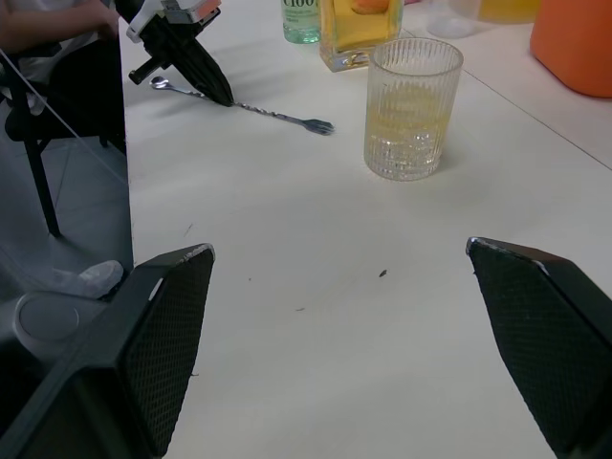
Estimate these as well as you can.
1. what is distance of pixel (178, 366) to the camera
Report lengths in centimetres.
7.6 centimetres
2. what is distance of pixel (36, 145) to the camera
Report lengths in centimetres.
106.1 centimetres
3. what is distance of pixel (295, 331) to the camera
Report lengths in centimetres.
23.2 centimetres
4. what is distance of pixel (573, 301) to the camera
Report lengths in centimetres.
6.6 centimetres
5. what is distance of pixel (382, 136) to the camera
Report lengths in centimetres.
30.9 centimetres
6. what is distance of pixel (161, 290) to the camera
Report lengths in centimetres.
6.9 centimetres
